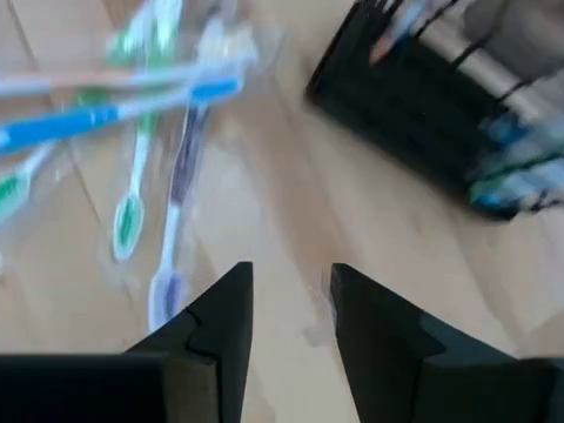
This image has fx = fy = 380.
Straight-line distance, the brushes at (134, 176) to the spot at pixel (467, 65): 243 millimetres.
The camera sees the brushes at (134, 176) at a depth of 194 millimetres.
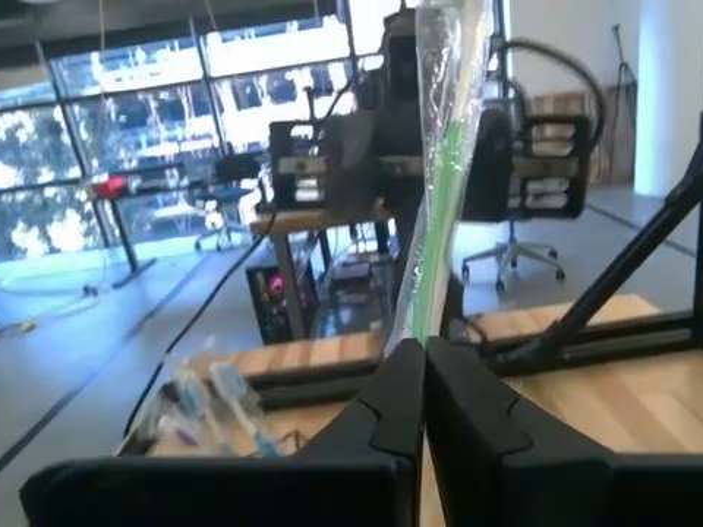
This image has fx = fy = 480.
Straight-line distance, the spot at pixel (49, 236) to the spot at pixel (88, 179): 659 millimetres.
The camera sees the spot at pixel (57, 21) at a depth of 3898 millimetres.
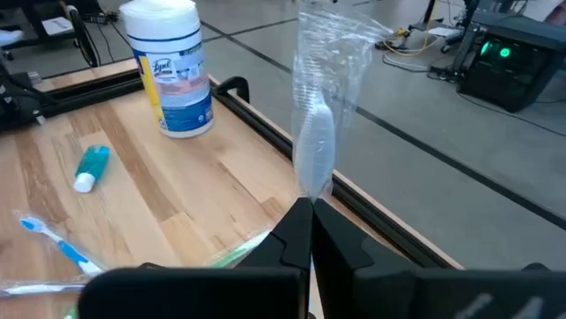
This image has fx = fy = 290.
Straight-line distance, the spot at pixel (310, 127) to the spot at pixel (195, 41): 409 millimetres.
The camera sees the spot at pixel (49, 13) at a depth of 3025 millimetres.
